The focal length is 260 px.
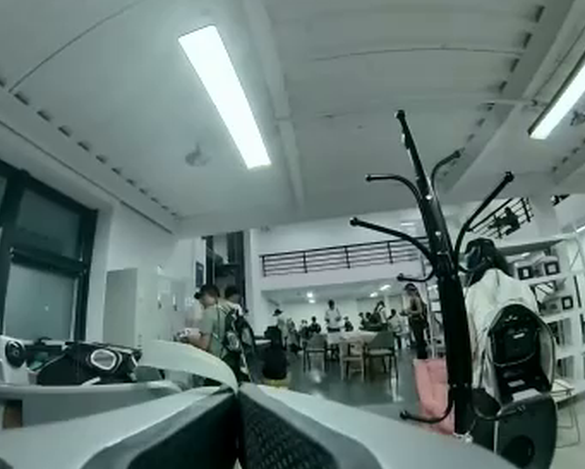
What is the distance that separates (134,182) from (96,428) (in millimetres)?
3123

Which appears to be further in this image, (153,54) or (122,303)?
(122,303)

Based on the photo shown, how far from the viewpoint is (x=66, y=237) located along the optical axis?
2.026 meters

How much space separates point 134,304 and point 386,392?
353.2cm

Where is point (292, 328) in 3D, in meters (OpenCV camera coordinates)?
(0.034, 1.629, 4.348)

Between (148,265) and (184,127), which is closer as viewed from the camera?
(184,127)

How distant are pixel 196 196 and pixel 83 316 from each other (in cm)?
191.1

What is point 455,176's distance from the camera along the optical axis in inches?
116.42

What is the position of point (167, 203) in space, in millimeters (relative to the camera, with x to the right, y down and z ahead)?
(-1611, -429, 3107)

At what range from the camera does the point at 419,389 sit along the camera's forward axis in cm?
198.3

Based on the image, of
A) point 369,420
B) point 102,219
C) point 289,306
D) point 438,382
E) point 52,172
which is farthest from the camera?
point 289,306

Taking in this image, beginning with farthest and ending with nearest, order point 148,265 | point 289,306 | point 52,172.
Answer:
point 289,306 → point 148,265 → point 52,172

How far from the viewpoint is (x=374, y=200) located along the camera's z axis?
10.901ft

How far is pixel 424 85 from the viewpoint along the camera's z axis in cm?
185.9

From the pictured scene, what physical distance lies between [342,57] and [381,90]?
1.504 feet

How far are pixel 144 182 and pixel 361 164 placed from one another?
2.406 m

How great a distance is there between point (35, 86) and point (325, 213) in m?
3.180

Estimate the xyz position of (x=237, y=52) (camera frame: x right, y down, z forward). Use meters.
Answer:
(-0.289, -1.121, 1.407)

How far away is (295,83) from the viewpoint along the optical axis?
5.776ft

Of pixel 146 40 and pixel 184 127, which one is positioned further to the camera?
pixel 184 127

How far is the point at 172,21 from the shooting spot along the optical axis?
3.802 ft

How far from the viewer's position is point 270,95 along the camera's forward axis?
1.736 metres

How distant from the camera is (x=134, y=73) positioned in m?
1.394
